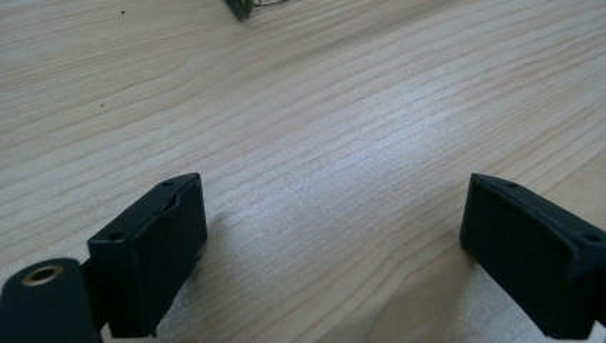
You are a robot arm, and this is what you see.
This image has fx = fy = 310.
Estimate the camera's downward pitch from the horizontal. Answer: 62 degrees
